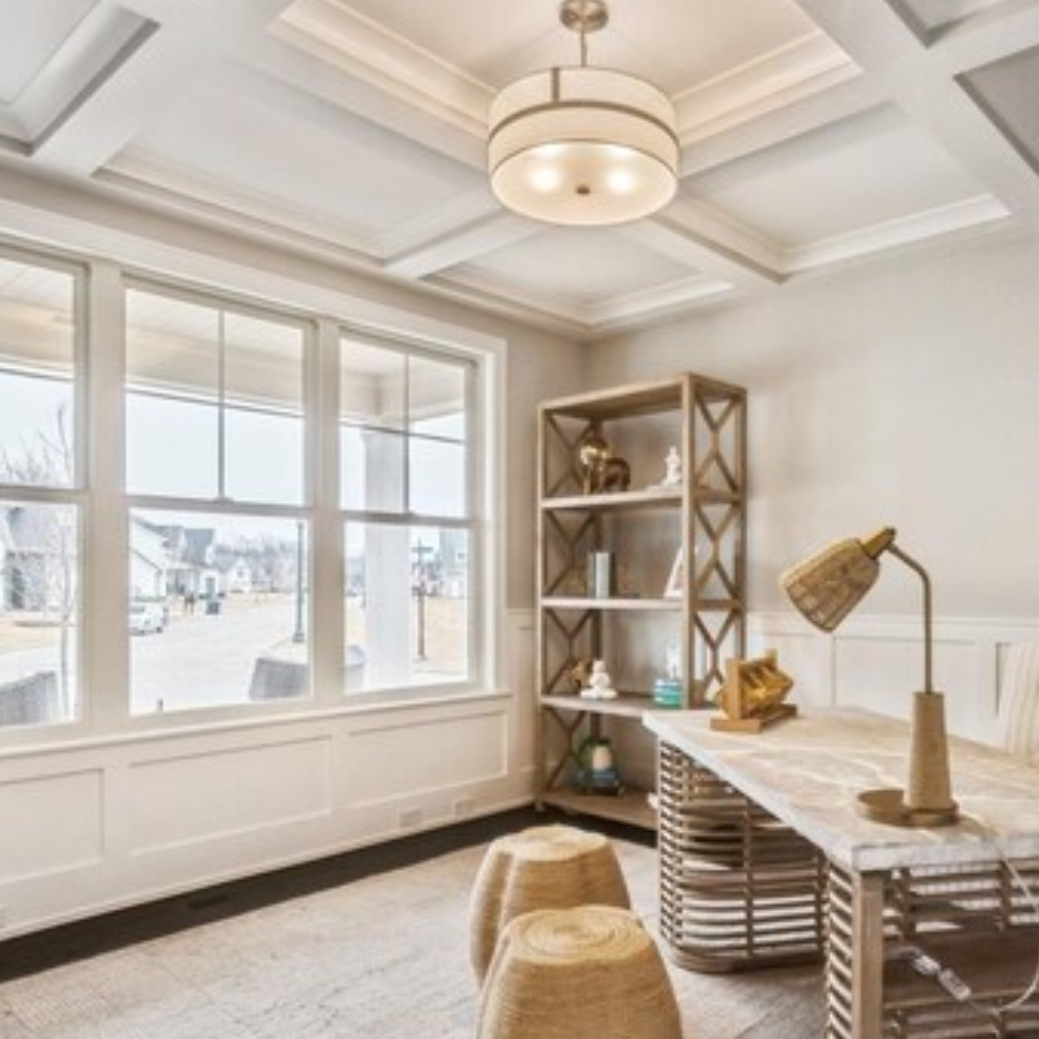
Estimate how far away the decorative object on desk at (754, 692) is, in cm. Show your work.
Edge pixels: (717, 705), (795, 705)
Real size ≈ 24.0 cm
Size in the image = 795 − 717 = 78 px
Focal length ≈ 910 px
Depth = focal length × real size / size in the image = 910 × 24.0 / 78 = 280.0 cm
